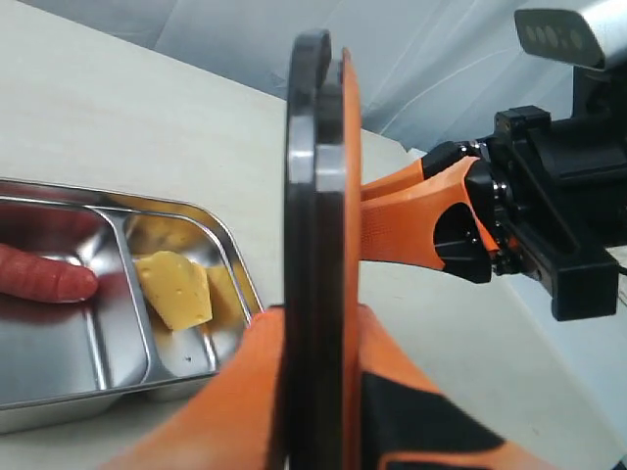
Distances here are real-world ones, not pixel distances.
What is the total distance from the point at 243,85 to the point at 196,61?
8.9 centimetres

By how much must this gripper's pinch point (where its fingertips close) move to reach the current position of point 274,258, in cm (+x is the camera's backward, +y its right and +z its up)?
(-40.9, -4.2, -1.7)

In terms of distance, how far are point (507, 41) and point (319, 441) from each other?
1.081m

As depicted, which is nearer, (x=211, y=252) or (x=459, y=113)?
(x=211, y=252)

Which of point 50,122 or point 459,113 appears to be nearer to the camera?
point 50,122

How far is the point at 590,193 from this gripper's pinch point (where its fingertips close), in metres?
0.182

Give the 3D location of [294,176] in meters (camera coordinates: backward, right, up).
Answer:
(-0.082, -0.003, 0.006)

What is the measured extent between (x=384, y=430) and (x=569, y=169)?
210 mm

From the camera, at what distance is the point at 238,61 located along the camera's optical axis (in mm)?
823

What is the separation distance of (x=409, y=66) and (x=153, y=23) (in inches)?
19.34

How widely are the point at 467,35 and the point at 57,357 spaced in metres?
0.904

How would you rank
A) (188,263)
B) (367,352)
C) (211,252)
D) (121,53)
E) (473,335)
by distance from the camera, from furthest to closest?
(473,335) > (121,53) > (211,252) > (188,263) > (367,352)

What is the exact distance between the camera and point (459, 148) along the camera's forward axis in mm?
274

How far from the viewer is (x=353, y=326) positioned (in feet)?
0.279

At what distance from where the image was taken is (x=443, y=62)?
3.231ft

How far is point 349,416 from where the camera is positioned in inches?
3.30

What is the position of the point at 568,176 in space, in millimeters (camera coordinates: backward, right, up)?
(-234, 123, 18)

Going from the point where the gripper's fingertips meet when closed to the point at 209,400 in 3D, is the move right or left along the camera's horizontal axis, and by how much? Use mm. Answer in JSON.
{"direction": "left", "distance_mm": 18}

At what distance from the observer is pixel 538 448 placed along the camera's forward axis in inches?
24.13

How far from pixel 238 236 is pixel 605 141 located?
0.361 m

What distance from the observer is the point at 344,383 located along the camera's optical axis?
0.273ft

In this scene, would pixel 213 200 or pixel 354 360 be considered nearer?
pixel 354 360

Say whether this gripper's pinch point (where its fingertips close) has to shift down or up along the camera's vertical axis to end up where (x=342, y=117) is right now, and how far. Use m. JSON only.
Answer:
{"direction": "up", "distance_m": 0.049}

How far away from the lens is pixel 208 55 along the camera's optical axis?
793 millimetres

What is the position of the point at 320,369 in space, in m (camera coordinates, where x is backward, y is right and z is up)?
(-0.083, 0.002, -0.027)

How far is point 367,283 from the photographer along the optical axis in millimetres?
621

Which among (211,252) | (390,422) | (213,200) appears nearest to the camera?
(390,422)
